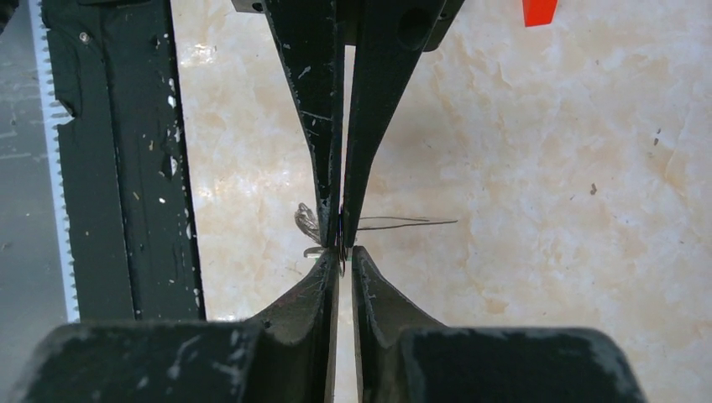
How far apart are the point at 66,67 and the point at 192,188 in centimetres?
16.5

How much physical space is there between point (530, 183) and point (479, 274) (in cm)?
9.9

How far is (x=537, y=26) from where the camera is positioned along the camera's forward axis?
1.118 feet

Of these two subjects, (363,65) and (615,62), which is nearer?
(363,65)

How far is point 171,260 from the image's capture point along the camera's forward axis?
34.7 cm

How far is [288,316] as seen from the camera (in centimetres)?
7.8

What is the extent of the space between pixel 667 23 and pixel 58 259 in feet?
2.045

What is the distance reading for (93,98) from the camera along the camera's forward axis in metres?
0.342

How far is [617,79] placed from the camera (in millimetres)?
340

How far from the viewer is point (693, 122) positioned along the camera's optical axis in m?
0.339

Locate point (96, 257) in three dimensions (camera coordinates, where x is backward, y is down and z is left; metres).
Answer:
(-0.344, 0.051, 0.249)

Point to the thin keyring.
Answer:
(411, 222)

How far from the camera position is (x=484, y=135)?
0.343 meters

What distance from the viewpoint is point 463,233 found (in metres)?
0.344

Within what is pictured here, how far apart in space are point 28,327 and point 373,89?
1.433 ft

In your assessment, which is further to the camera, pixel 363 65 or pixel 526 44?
pixel 526 44

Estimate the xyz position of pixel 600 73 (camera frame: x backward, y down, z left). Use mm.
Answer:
(-340, -124, -231)
